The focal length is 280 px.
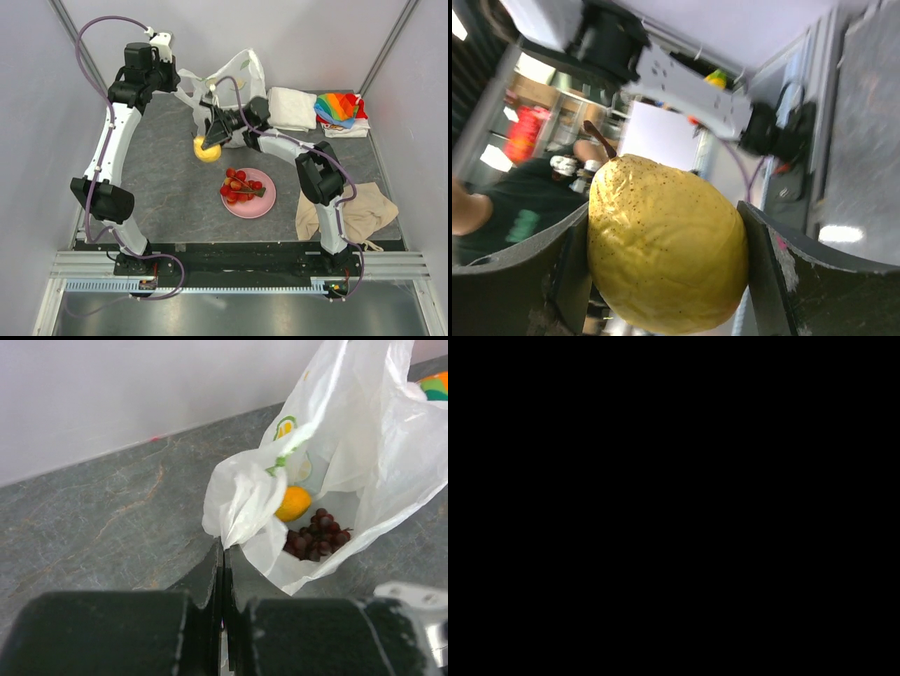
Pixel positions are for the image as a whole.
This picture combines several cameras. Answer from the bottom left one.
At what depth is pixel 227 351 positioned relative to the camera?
413 mm

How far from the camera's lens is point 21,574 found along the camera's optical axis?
0.459 meters

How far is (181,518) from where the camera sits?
50.3cm

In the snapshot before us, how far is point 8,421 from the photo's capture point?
386 millimetres

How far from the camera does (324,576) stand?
49.2 centimetres

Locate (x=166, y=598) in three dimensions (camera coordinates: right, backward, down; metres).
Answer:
(-0.008, -0.033, 0.011)

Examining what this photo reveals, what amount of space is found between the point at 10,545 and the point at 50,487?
0.390ft

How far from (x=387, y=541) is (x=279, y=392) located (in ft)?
1.191

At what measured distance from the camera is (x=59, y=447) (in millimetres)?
472

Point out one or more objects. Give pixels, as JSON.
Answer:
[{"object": "bag", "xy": [363, 444]}]

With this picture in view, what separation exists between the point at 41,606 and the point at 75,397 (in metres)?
0.442

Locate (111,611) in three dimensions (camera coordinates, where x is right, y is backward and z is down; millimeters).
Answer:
(-14, -32, 12)

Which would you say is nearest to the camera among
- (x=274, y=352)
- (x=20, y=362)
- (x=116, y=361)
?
(x=20, y=362)

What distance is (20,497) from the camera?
49.5 centimetres

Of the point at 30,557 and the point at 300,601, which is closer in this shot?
the point at 300,601

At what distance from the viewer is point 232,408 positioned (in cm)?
55.1

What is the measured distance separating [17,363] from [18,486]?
10.39 inches

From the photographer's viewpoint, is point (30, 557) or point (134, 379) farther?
point (30, 557)
